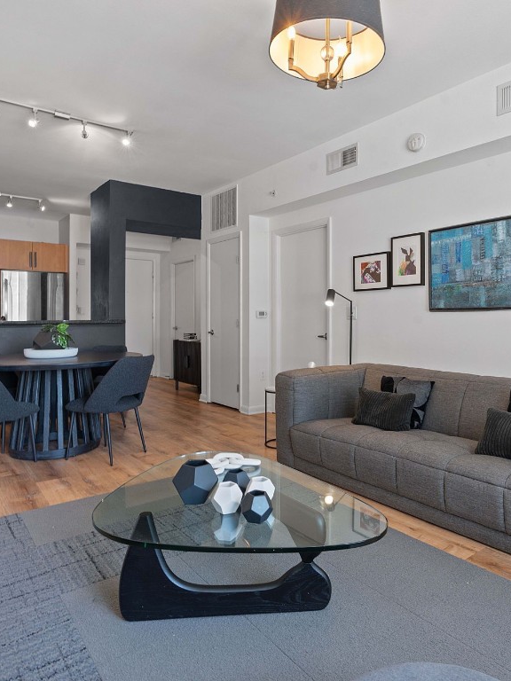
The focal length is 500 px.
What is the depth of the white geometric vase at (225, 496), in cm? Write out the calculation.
Opposite edges: (227, 481), (227, 515)
Physical span ≈ 12.5 cm
Span in the image = 515 - 481 = 34 px
Depth = focal length × physical span / span in the image = 500 × 12.5 / 34 = 183.8 cm
